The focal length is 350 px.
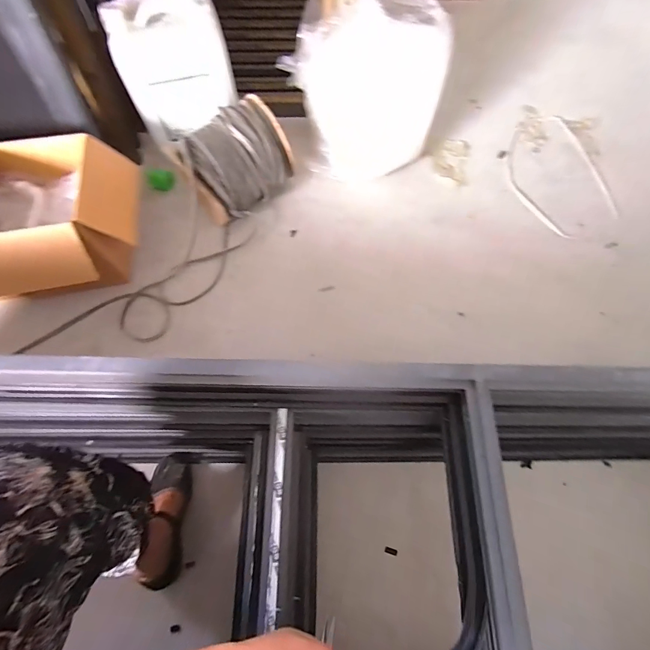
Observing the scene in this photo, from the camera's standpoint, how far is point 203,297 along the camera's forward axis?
1.03 meters

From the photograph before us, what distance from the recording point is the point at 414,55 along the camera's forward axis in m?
0.95

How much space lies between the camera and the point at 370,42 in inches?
36.93

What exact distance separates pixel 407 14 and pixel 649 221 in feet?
3.38

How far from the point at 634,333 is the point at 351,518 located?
3.104ft

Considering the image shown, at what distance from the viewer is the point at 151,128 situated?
1.07 meters

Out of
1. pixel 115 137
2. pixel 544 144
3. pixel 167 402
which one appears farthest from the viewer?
pixel 544 144

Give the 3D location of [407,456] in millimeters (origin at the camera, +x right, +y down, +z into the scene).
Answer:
(184, 295, 786)

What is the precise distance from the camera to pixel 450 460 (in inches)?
21.30

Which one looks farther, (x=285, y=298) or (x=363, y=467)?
(x=285, y=298)

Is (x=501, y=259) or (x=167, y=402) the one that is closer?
(x=167, y=402)

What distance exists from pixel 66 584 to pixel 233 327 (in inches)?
25.69

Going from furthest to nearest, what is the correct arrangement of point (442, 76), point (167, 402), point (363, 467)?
1. point (442, 76)
2. point (363, 467)
3. point (167, 402)

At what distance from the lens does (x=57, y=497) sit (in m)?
0.39

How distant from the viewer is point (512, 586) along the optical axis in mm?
428

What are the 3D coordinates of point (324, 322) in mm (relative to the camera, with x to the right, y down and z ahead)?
(-3, -6, 1032)

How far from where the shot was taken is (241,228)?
42.94 inches

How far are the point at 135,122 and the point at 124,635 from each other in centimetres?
140.0

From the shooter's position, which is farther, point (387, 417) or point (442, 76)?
point (442, 76)

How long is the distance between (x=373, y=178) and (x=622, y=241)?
2.725ft

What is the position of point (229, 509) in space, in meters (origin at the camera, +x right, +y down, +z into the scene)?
(-0.221, 0.426, 0.808)

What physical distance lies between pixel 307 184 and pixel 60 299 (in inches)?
31.80

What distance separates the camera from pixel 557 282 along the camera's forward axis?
1049mm
